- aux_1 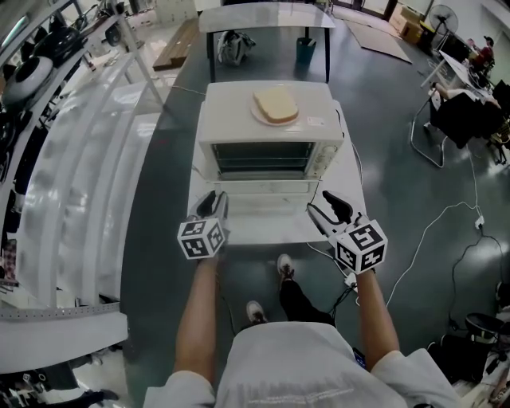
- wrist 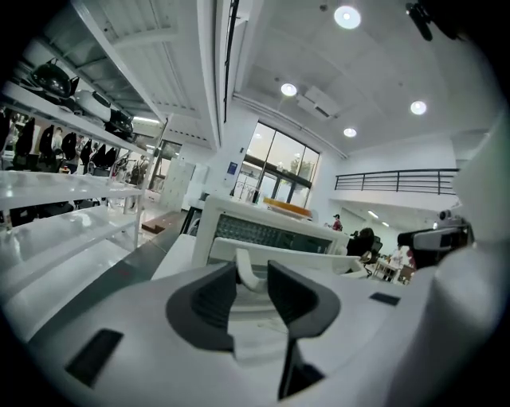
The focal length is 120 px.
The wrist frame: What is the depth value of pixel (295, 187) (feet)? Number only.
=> 17.1
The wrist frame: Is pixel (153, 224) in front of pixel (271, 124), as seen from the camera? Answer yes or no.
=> yes
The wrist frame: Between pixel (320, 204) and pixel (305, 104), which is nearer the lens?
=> pixel (305, 104)
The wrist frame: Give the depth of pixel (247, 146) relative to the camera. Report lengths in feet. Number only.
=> 14.3
